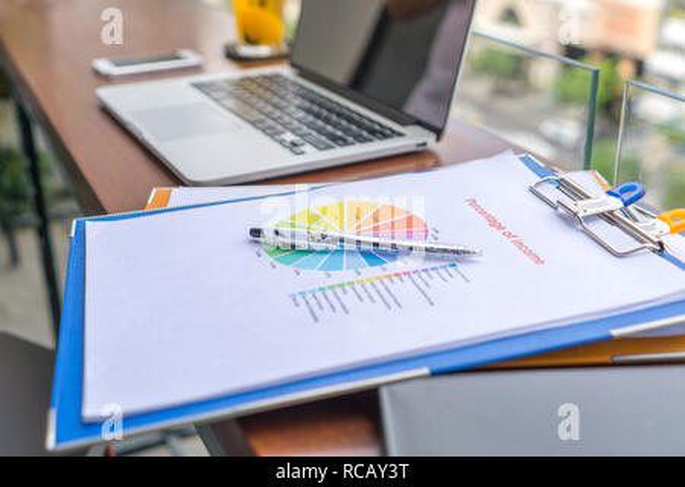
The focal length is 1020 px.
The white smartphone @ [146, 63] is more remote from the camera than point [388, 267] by 554 millimetres.
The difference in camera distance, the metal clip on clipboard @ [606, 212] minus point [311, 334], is 100 millimetres.
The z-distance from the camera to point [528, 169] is 815 millimetres.
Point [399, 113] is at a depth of 973 millimetres.
